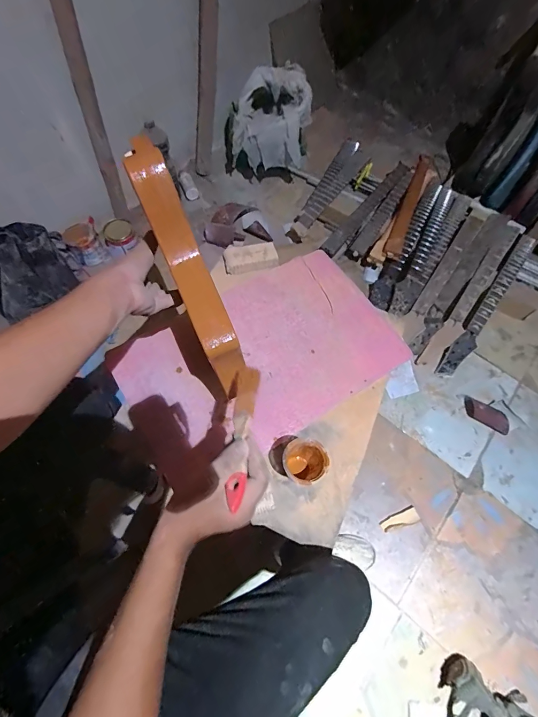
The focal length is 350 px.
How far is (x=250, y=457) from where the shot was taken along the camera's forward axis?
38.5cm

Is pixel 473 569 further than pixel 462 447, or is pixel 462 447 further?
pixel 462 447

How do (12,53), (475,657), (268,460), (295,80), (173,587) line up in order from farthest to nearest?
(295,80) > (12,53) > (475,657) > (268,460) > (173,587)

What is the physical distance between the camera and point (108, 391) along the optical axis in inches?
26.31

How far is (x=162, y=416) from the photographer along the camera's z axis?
0.655 metres

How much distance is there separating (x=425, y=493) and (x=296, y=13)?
6.313ft

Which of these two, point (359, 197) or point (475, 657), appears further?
point (359, 197)

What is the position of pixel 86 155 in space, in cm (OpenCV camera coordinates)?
(-62.0, -68.9, 119.5)

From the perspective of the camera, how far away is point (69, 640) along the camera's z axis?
1.299ft

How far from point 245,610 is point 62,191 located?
1389mm

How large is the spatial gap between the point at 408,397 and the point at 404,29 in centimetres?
156.7

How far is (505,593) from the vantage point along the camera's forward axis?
90.5 cm

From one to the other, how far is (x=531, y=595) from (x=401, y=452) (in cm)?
45.4

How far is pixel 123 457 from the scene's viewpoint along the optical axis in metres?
0.624

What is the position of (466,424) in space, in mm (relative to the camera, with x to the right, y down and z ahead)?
(612, 204, 1090)

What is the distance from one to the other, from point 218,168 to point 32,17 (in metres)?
0.730

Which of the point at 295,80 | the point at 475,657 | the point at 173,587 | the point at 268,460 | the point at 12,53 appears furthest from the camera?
the point at 295,80

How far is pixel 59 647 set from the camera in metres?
0.389

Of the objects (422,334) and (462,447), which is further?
(422,334)

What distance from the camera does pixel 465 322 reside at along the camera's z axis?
1.176 metres

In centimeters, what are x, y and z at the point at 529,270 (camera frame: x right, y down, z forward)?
(94.2, -32.0, 127.2)

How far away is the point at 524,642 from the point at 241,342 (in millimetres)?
996

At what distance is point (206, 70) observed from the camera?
1.305 meters
